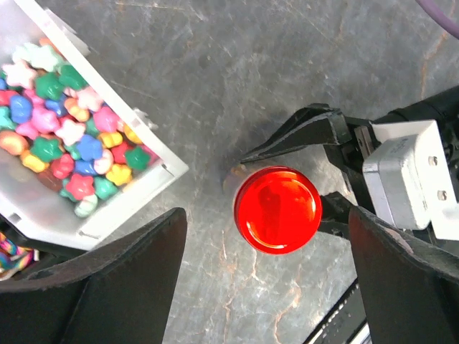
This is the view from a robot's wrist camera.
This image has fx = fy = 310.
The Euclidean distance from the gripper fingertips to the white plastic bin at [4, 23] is 0.246 meters.
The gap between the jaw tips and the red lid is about 0.069 meters.
